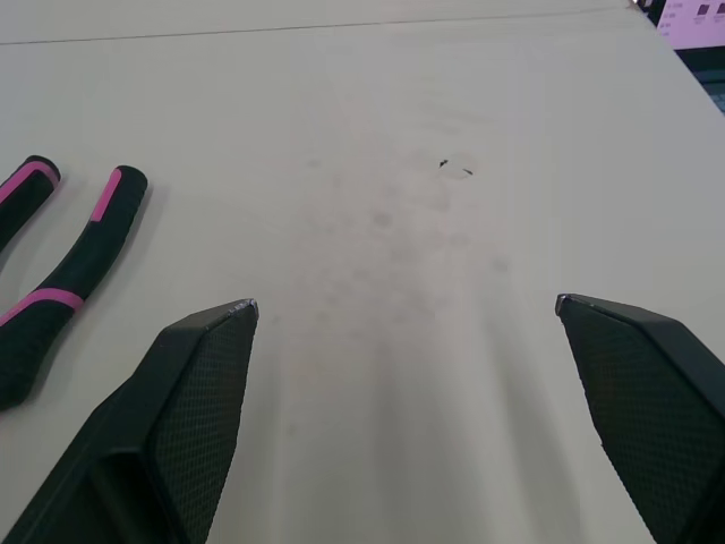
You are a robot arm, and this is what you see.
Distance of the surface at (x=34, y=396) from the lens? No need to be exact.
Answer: ~14 centimetres.
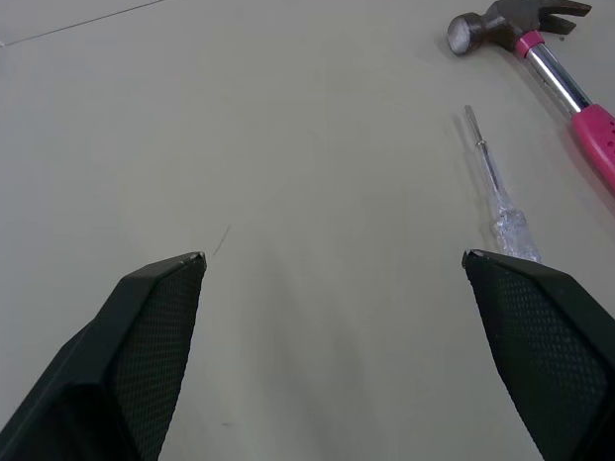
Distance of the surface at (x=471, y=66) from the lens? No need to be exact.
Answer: ~22 centimetres.
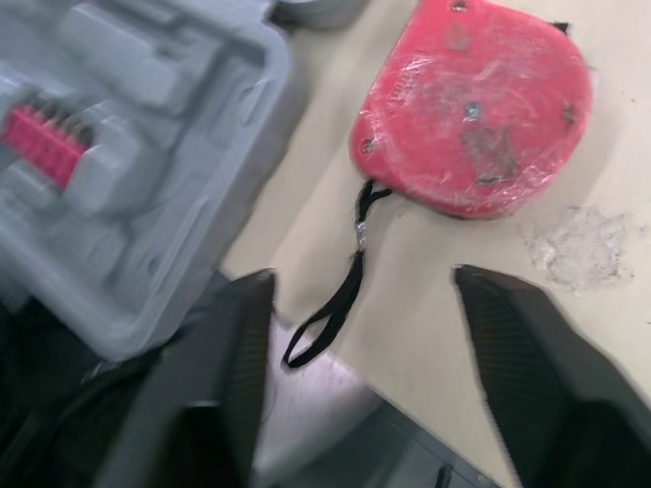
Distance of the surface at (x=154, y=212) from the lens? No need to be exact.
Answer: ~15 centimetres.
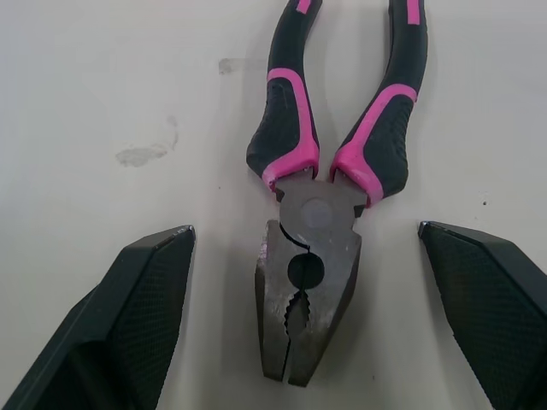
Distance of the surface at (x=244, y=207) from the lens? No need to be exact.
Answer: ~11 centimetres.
